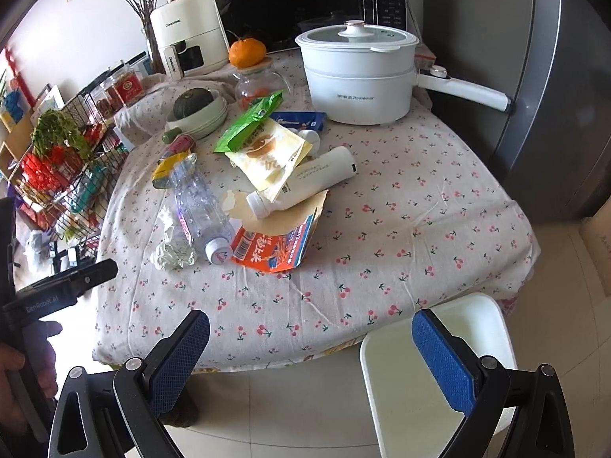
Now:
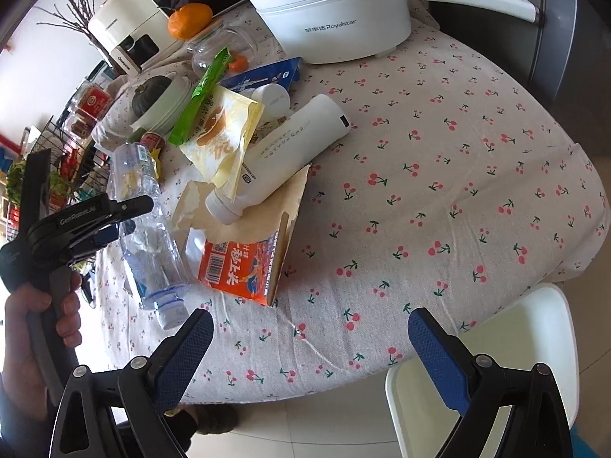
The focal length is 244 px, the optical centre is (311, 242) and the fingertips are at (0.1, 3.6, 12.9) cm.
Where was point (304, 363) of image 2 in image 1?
[307, 319]
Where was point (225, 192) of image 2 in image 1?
[266, 195]
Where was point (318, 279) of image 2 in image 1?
[322, 264]
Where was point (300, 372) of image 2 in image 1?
[303, 326]
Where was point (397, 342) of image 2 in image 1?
[374, 307]
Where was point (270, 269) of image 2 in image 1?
[293, 251]
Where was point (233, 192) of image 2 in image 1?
[274, 196]
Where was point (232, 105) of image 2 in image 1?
[282, 137]
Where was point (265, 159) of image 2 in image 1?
[299, 180]
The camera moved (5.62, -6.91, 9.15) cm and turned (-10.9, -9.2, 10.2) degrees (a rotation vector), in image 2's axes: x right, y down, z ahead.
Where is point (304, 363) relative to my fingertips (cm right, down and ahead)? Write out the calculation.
Match in image 1: (307, 319)
Lens distortion: too large to triangulate
Depth by eye ≈ 18.6 cm
Right of the camera ≈ -0.6 cm
Down from the camera ≈ 10.2 cm
From the fingertips = (right, down, depth) - fingertips = (-0.6, 10.2, 18.6) - (0.1, 3.6, 12.9) = (-0.7, 6.6, 5.7) cm
Between the fingers? no
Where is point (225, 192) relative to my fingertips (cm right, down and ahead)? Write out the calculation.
Match in image 1: (266, 195)
Lens distortion: small
Corrected for the turn = (266, 195) rotated by (10.9, 9.2, -10.2) degrees = (292, 152)
Shift in x = 292 - 225 = 67 px
Pixels from centre = 292 - 311 = -19 px
Depth = (focal length × move right - pixels from centre × move ahead) / shift = (244 × 5.62 - (-19) × 9.15) / 67 = (1371.28 - (-173.85)) / 67 = 1545.13 / 67 = 23.1 cm
Right of the camera ≈ -8.5 cm
Down from the camera ≈ -4.9 cm
From the fingertips = (right, down, depth) - fingertips = (-8.5, -4.9, 23.1) - (0.1, 3.6, 12.9) = (-8.6, -8.5, 10.2) cm
Between the fingers? no
